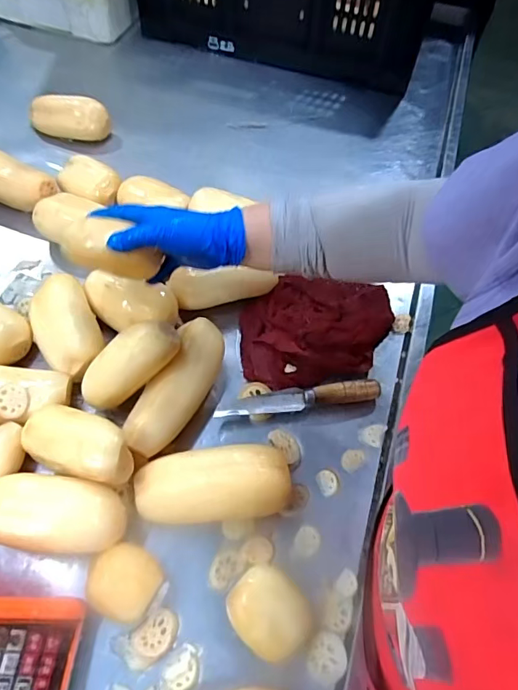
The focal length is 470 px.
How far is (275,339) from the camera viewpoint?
0.604 metres

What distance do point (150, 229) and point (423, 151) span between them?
636mm

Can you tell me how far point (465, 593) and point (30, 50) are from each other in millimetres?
1232

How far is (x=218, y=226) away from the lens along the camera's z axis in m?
0.472

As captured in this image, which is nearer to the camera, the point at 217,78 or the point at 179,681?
the point at 179,681

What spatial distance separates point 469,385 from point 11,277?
0.642 meters

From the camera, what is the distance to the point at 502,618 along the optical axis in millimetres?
206

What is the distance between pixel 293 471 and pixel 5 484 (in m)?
0.301

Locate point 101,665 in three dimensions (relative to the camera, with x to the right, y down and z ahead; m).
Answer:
(-0.147, 0.298, 0.444)

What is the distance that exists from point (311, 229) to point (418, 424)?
0.240 metres

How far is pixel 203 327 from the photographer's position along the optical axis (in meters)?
0.574

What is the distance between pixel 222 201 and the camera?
2.336 feet

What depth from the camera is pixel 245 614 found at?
429mm

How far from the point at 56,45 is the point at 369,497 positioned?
3.662ft

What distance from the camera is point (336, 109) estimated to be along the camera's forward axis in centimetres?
93.6

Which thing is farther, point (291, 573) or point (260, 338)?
point (260, 338)

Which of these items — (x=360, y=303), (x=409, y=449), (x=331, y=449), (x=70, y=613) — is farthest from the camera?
(x=360, y=303)

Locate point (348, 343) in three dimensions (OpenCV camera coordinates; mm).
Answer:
(116, -2, 606)

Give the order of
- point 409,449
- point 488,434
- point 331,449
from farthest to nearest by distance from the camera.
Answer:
point 331,449 > point 409,449 > point 488,434

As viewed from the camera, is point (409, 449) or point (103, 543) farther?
point (103, 543)

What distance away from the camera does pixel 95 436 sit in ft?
1.516

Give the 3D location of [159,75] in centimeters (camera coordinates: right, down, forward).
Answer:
(-20.4, -55.7, 94.3)

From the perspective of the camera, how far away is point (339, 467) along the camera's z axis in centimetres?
54.9
